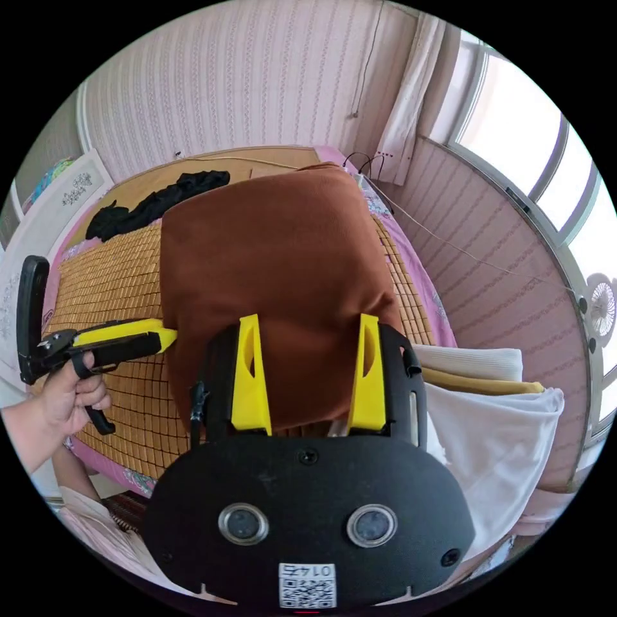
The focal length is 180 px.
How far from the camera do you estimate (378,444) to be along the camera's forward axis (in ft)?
0.149
